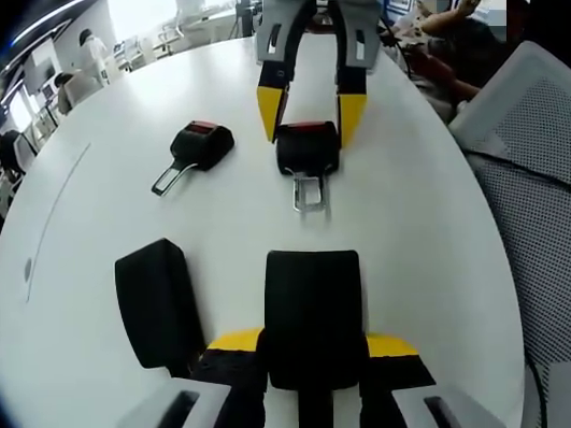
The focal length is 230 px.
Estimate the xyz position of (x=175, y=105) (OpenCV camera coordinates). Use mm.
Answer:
(-168, -162, 285)

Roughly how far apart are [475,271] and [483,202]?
7.8 centimetres

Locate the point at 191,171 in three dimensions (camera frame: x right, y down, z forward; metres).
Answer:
(-0.090, -0.041, 0.202)

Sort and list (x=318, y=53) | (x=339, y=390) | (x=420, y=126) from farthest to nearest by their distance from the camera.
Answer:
(x=318, y=53), (x=420, y=126), (x=339, y=390)

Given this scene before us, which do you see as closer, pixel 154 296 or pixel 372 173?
pixel 154 296

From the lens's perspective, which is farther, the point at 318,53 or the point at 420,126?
the point at 318,53

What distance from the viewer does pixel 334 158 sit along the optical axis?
0.173 metres

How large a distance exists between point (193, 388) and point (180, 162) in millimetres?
192

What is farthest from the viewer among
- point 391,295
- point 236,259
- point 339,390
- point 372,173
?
point 372,173

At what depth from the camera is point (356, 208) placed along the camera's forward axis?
0.543 feet

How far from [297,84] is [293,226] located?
0.733 feet

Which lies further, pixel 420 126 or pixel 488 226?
pixel 420 126

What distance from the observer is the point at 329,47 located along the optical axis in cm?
38.4

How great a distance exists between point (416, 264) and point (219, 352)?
13.5 cm

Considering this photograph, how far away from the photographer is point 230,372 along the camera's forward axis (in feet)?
0.217

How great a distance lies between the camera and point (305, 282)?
4.12 inches

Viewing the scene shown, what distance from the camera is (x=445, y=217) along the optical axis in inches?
6.04

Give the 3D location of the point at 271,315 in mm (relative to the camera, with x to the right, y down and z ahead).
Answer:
(-7, 48, 100)

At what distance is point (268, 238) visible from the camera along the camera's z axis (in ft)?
0.519

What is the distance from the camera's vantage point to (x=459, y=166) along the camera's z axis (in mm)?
183

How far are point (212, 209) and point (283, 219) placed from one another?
59 millimetres

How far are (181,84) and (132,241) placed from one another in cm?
31.3

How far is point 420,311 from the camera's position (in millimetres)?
119
